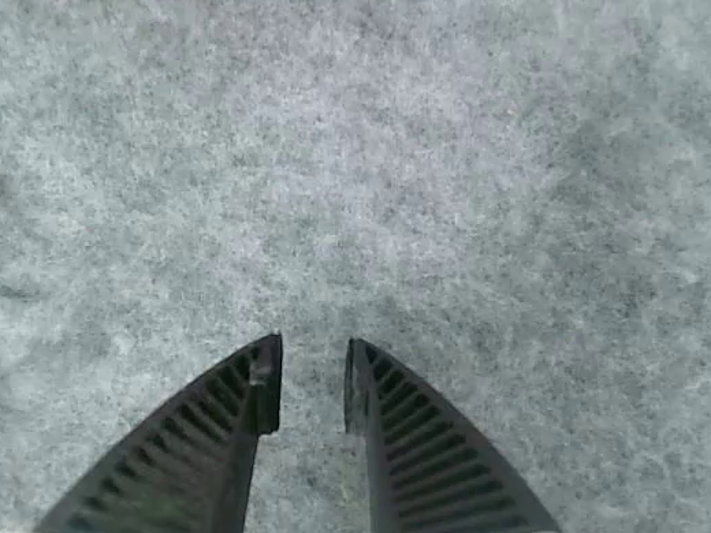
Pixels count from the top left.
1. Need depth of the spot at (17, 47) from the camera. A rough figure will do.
approximately 159 mm
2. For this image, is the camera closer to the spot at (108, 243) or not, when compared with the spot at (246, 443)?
no
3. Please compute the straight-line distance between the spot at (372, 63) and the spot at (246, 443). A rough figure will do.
approximately 104 mm
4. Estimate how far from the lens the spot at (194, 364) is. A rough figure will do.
approximately 146 mm
